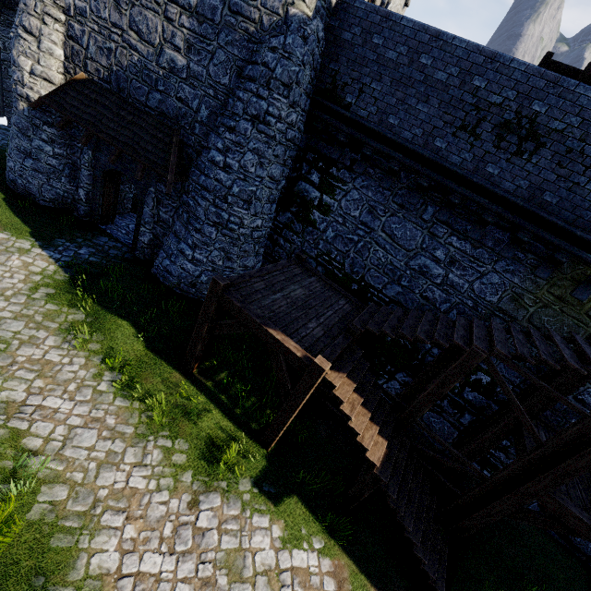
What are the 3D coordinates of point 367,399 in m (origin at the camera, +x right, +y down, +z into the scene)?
(1.75, 2.54, 7.21)

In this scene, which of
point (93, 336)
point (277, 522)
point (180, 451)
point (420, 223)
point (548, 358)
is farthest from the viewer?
point (420, 223)

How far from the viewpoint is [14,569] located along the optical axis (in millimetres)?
4262

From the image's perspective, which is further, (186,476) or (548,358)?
(186,476)

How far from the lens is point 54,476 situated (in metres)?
5.45

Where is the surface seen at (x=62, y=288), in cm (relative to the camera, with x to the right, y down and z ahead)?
(-733, -22, 929)

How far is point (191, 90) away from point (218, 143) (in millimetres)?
1997

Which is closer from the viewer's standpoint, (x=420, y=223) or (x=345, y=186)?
(x=420, y=223)

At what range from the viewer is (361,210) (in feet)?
33.1

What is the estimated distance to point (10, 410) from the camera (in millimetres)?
6012

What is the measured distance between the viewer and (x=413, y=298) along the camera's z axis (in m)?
9.99

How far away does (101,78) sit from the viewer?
1022 cm

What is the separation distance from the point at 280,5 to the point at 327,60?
1.93 metres

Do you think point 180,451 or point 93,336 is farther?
point 93,336

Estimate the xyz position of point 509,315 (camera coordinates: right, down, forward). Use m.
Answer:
(6.32, 0.59, 8.73)

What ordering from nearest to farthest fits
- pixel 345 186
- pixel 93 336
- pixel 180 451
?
pixel 180 451 < pixel 93 336 < pixel 345 186

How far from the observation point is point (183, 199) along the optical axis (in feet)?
33.9

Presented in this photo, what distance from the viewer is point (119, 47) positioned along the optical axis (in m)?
9.57

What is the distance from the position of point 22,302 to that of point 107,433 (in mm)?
4964

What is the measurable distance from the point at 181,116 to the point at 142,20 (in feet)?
9.08

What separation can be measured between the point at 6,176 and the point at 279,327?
14302mm

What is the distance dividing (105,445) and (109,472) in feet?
1.93

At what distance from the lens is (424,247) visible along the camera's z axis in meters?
9.40
